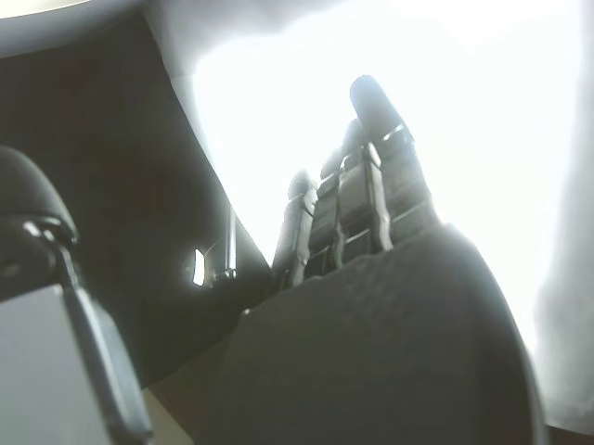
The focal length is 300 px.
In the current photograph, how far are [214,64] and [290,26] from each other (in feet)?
0.572

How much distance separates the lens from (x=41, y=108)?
2.129 ft

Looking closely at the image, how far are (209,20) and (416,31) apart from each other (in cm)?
32.4

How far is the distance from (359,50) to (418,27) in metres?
0.069

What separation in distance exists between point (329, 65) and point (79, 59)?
1.968 feet

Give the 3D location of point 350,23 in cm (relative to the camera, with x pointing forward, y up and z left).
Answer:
(34.7, 24.3, -3.7)

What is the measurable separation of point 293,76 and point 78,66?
0.544 metres

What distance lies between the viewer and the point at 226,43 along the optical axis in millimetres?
463

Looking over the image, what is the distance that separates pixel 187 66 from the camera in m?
0.541

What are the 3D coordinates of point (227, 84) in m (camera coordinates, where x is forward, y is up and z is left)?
(0.506, 0.252, 0.149)

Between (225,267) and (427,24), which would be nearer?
(427,24)

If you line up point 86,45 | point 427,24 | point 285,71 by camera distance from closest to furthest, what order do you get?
1. point 427,24
2. point 285,71
3. point 86,45

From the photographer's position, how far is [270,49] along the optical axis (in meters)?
0.423

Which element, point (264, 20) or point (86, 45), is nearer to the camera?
point (264, 20)

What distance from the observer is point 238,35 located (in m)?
0.443

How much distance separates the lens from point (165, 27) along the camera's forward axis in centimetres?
52.3

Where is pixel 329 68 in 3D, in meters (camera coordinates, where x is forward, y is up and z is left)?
(0.388, 0.214, -0.015)

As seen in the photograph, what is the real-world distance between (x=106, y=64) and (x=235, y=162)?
0.374 m

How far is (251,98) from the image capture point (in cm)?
49.2

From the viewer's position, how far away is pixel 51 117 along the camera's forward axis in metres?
0.660

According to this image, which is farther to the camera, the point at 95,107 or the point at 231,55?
the point at 95,107

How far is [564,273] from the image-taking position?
0.351 meters

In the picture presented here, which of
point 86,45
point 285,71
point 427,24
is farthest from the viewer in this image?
point 86,45
